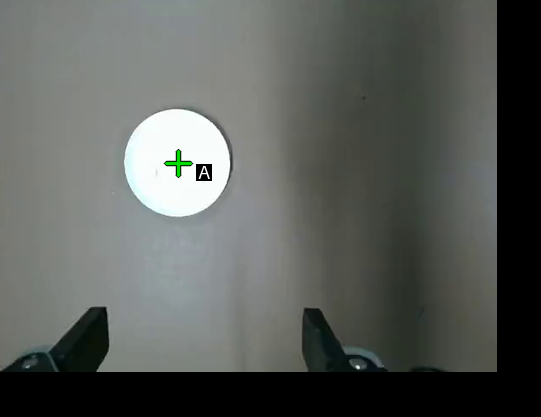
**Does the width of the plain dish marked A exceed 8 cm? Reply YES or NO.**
YES

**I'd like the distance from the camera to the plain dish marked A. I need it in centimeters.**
59.0 cm

